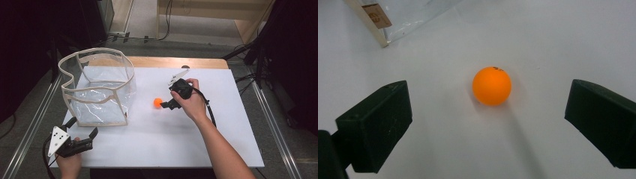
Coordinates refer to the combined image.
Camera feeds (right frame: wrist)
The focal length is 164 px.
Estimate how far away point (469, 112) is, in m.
0.181
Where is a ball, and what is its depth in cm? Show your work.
Position in the image: (492, 86)
Endpoints: (472, 86), (511, 86)
Apparent size = 511 - 472 = 39 px
Real size ≈ 3.9 cm
Distance from the camera = focal length * real size / apparent size = 164 * 3.9 / 39 = 16.4 cm
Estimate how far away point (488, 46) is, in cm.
21.0
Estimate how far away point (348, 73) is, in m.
0.215
